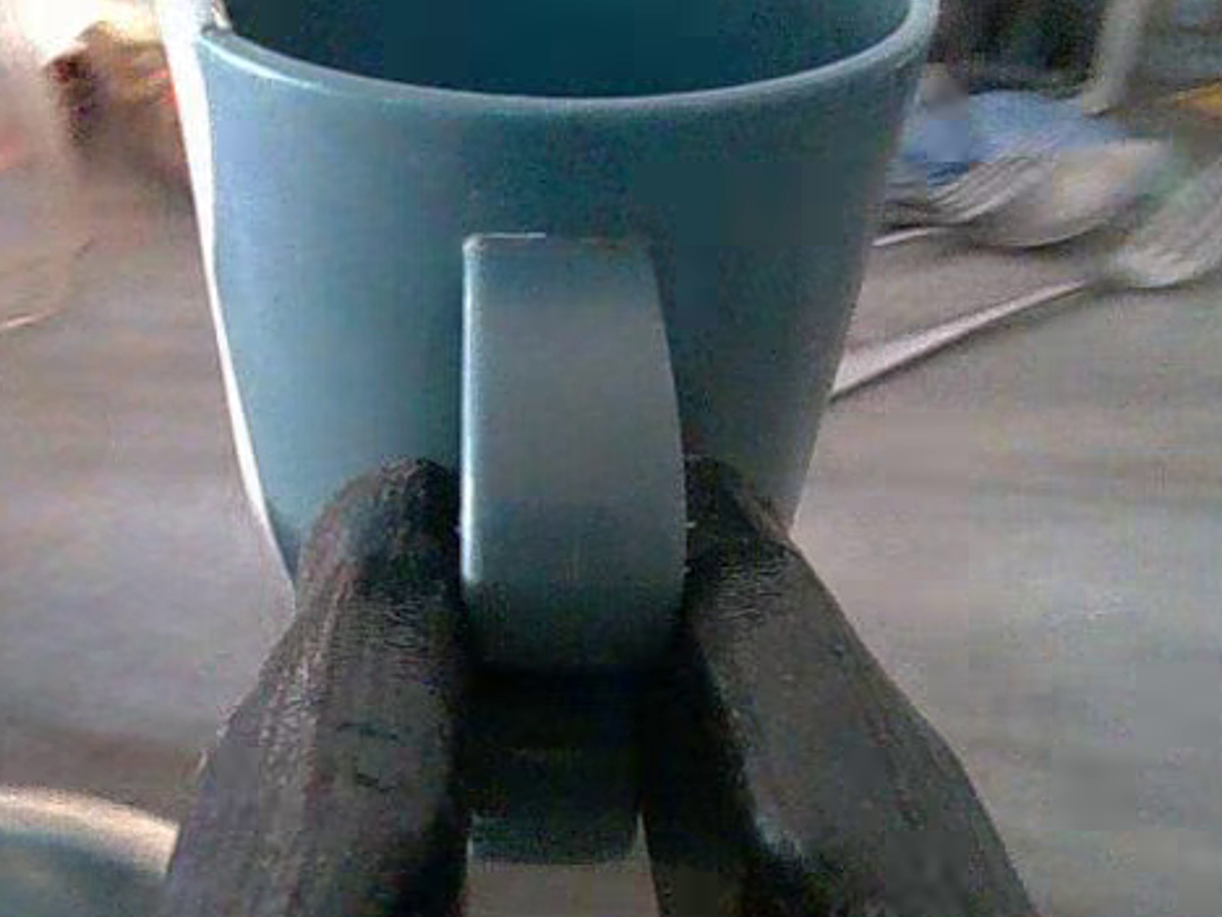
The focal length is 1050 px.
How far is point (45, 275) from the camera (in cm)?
28.8
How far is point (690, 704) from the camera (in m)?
0.064
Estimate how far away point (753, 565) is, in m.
0.071
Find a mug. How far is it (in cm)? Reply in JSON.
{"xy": [539, 155], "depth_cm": 7.8}
